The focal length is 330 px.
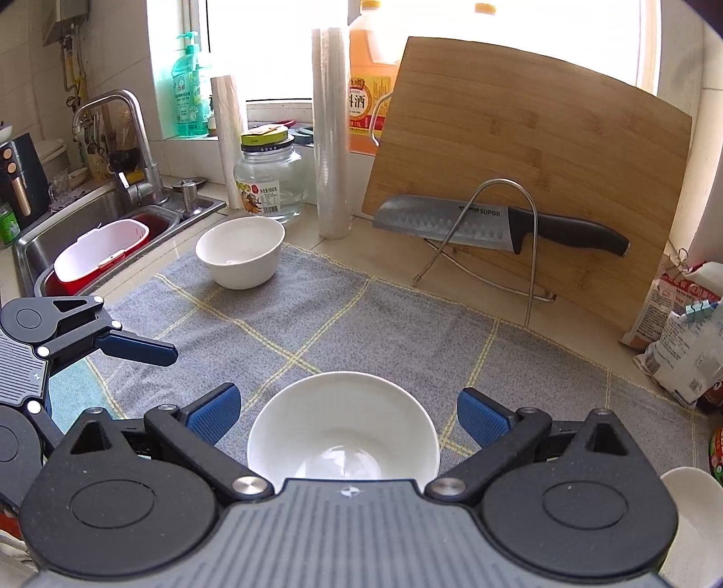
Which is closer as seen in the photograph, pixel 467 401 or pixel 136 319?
pixel 467 401

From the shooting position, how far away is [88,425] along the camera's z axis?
6.7cm

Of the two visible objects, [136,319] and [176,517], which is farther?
[136,319]

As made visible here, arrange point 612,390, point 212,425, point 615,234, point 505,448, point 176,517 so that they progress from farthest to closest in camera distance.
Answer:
point 612,390 > point 615,234 > point 212,425 > point 505,448 > point 176,517

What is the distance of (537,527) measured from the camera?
0.124 ft

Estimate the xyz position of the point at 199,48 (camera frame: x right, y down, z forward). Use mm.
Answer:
(-370, -645, 580)

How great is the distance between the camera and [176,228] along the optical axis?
516mm

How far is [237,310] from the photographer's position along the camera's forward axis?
364mm

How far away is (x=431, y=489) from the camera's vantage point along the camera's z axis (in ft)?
0.17

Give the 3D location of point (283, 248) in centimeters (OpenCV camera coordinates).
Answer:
(-9.3, -8.7, 46.1)

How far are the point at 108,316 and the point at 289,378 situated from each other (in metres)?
0.17

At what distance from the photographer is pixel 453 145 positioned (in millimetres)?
331

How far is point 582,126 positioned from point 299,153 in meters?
0.43

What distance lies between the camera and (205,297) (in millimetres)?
383

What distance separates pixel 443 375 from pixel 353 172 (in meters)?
0.34

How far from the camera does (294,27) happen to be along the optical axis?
51.8 centimetres

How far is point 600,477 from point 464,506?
2.9 centimetres

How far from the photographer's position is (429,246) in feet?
1.53

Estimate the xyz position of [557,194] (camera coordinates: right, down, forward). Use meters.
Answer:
(0.210, -0.117, 0.279)

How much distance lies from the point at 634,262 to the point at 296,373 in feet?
1.16

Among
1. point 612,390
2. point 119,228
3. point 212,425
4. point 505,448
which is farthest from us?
point 119,228

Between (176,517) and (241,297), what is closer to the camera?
(176,517)

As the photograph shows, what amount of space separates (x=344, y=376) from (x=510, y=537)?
0.597ft
